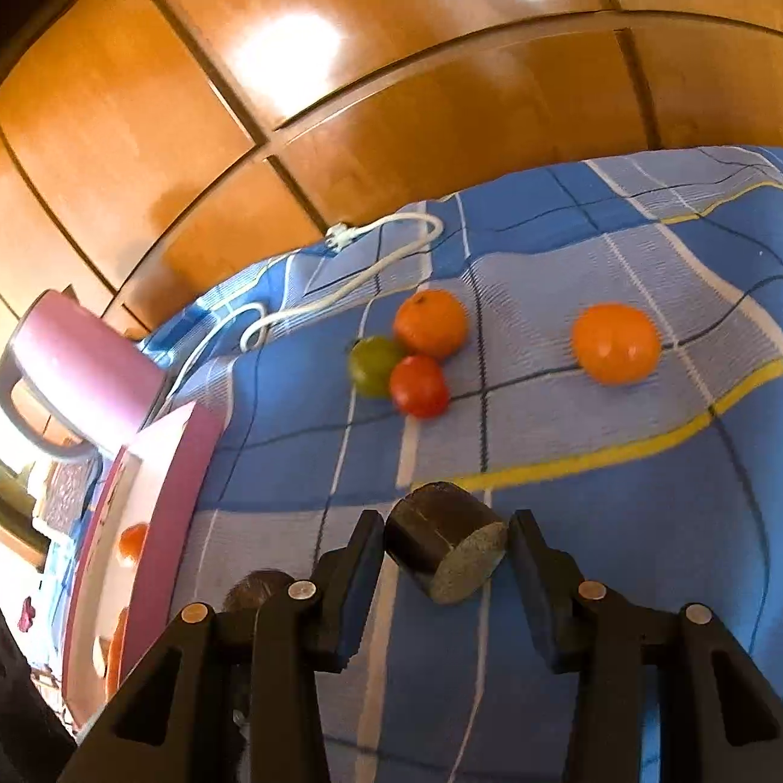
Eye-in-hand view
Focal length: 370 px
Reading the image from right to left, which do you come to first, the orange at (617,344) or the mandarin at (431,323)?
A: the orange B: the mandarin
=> A
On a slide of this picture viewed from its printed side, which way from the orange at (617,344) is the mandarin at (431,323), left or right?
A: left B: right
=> A
